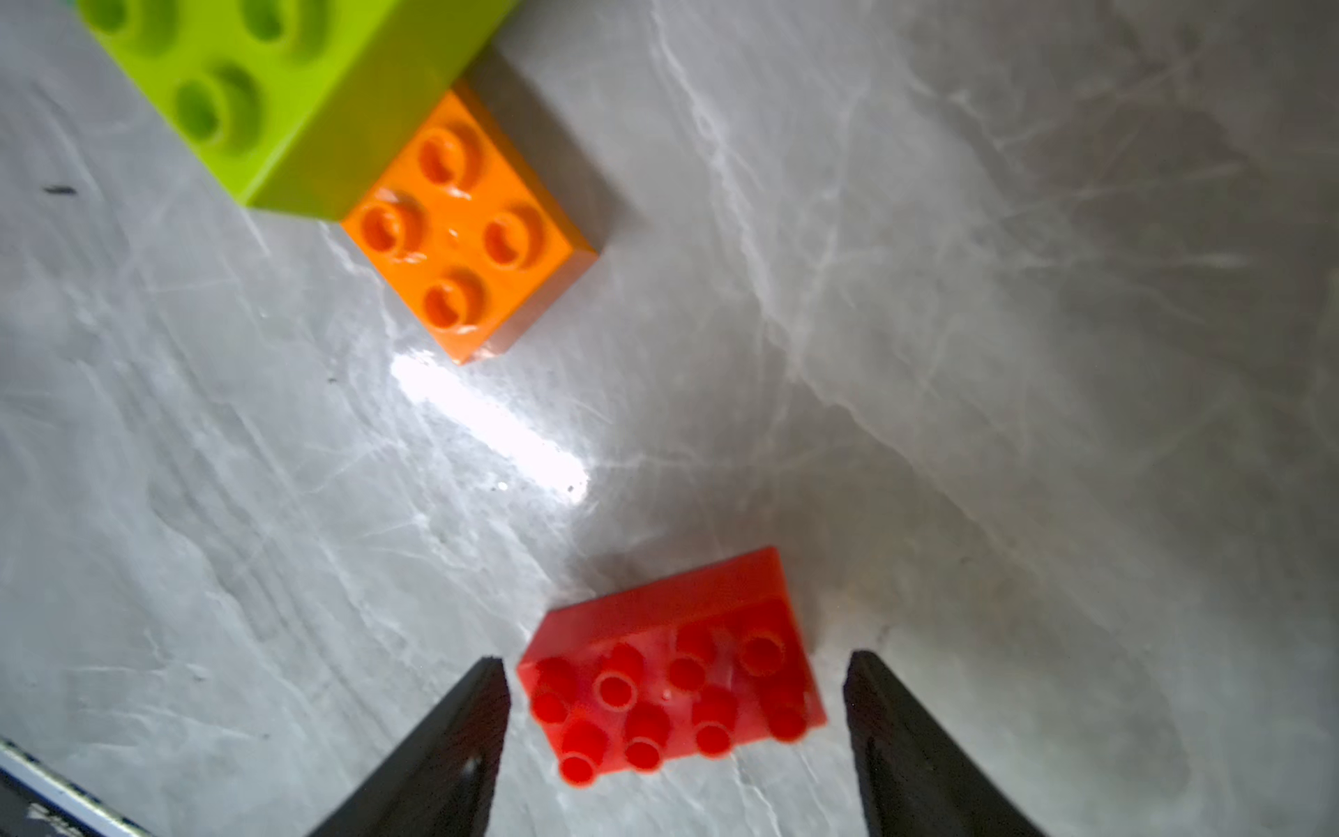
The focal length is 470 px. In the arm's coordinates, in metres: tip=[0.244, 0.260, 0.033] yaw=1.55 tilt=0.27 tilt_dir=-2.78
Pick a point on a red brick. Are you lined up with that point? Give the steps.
Red brick: at (670, 688)
Spot straight below the gripper: (669, 678)
Offset right in the image ≈ 0.000 m
Offset up in the image ≈ -0.002 m
Image right, in the arm's axes = (cos(yaw), sin(yaw)) = (cos(1.55), sin(1.55)) = (0.021, 1.000)
Image up, in the arm's axes = (-sin(yaw), cos(yaw)) = (-1.000, 0.021)
Move = offset right · image right + offset up · image up = 0.000 · (0.021, 1.000) + (-0.002) · (-1.000, 0.021) = (0.002, 0.000) m
Target = tip + move = (0.244, 0.260) + (0.002, 0.000) = (0.246, 0.260) m
Distance to move = √(0.002² + 0.000²) = 0.002 m
Lined up (within 0.02 m)? 0.002 < 0.02, so yes
